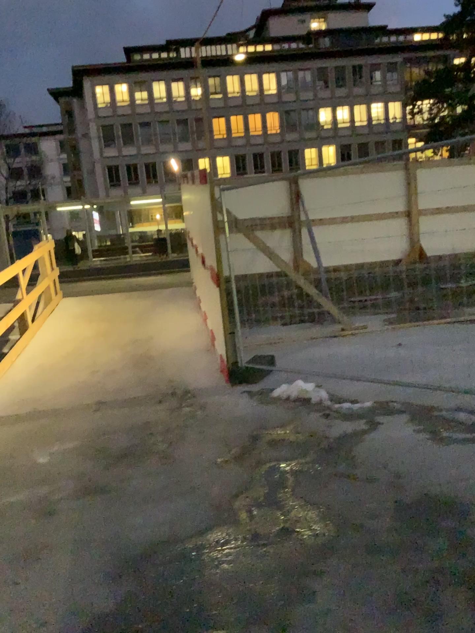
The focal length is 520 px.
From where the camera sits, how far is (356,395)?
450 cm

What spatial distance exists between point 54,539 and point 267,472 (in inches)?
50.7

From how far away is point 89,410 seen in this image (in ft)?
15.9

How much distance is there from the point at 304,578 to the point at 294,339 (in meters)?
2.86

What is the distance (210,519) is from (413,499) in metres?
1.09

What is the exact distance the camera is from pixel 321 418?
13.6ft

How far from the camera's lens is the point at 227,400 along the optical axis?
4754 mm

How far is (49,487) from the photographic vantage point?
3.38m

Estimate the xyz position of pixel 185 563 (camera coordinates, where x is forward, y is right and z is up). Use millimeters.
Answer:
(2457, -239, -1193)

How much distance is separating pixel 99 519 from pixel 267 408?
191cm

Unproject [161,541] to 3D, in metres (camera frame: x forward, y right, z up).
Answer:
(2.66, -0.38, -1.18)

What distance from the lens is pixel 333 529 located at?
260cm

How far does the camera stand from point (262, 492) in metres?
3.06

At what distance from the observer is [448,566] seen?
7.30ft

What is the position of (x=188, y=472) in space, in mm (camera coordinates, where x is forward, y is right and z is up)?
(3418, -316, -1062)

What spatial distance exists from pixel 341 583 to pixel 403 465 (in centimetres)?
116

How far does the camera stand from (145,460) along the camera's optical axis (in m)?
3.67
